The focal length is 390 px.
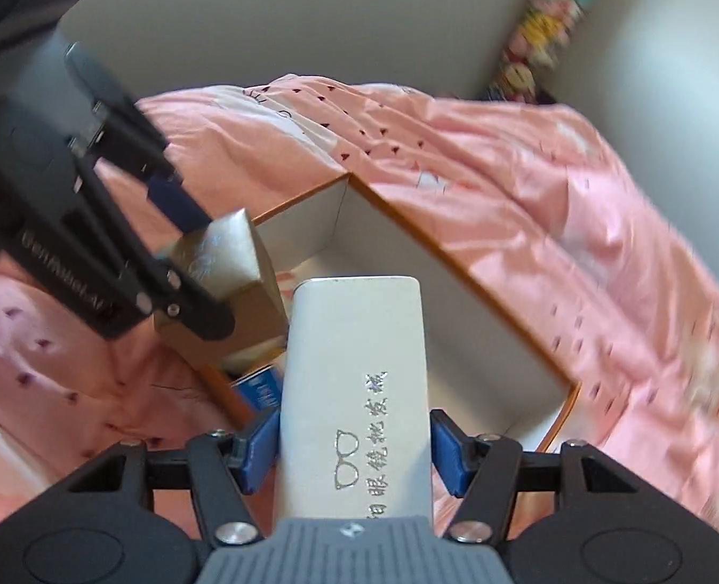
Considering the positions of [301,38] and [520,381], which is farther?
[301,38]

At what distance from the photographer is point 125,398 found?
1.028ft

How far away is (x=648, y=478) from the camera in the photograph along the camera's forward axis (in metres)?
0.299

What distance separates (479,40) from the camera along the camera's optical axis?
5.389ft

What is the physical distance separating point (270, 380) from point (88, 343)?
160 millimetres

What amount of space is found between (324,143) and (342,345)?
1.532 feet

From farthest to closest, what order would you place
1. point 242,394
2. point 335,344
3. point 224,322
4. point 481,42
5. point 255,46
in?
point 481,42 > point 255,46 > point 242,394 > point 224,322 > point 335,344

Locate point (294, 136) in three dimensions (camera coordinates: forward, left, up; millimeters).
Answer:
(458, 78, 189)

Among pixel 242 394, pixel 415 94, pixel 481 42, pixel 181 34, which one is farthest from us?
pixel 481 42

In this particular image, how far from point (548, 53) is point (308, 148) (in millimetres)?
1832

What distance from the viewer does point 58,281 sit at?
0.095 meters

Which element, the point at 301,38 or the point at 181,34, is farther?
the point at 301,38

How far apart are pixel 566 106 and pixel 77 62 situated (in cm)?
224.6

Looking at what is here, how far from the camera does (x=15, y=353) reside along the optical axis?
206 millimetres

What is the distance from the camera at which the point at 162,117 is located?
359 millimetres

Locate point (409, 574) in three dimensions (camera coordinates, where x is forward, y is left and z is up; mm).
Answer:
(43, -7, -37)

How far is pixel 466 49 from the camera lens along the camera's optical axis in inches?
65.46

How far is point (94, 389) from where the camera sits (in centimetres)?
27.3

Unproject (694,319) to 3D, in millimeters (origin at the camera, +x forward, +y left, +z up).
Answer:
(538, -612, -36)

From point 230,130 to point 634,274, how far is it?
61.3 cm

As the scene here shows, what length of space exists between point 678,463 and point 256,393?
530mm

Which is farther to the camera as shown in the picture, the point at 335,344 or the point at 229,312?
the point at 229,312

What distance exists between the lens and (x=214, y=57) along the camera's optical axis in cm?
117.2
